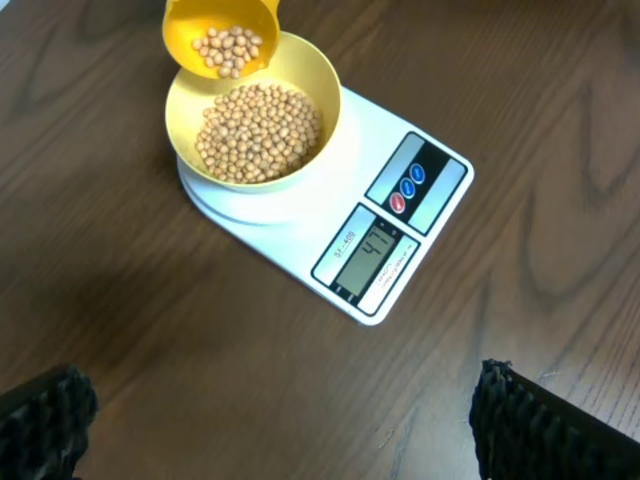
Q1. From the camera's point of view, which is nearer: the spot at pixel 34,415 or the spot at pixel 272,450? Answer in a sentence.
A1. It looks like the spot at pixel 34,415 is nearer.

Q2. I'd like the distance from the camera to the pale yellow bowl at 332,83. Tell me briefly.
A2. Maybe 294 mm.

Q3. The spot at pixel 538,198 is how far from the camera? Tell me briefly.
A3. About 350 mm from the camera.

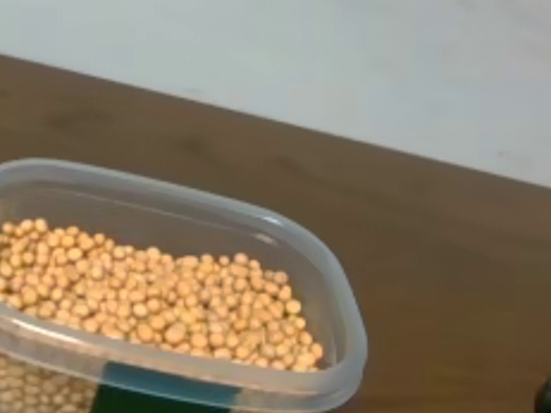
Q4. From the camera's point of view, which is nearer: the spot at pixel 51,94 or the spot at pixel 118,275? Answer in a sentence.
A4. It looks like the spot at pixel 118,275 is nearer.

Q5. I'd like the distance from the camera to the beans at 146,294. Tell me briefly.
A5. Maybe 302 mm.

Q6. The spot at pixel 223,309 is how far from the camera? Tell me briefly.
A6. About 314 mm from the camera.

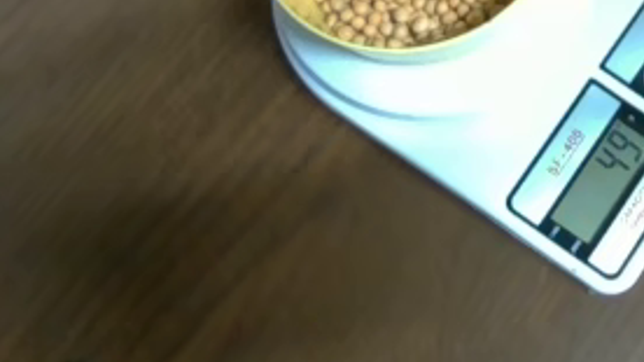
Q7. From the camera's point of view, which is nearer: the spot at pixel 99,216 or the spot at pixel 472,332? Answer in a sentence.
A7. It looks like the spot at pixel 472,332 is nearer.

Q8. I'd like the distance from the camera to the spot at pixel 556,351. Tell me briefly.
A8. Maybe 302 mm.

Q9. The spot at pixel 12,92 is how far from the camera? Tell me briefly.
A9. About 403 mm from the camera.

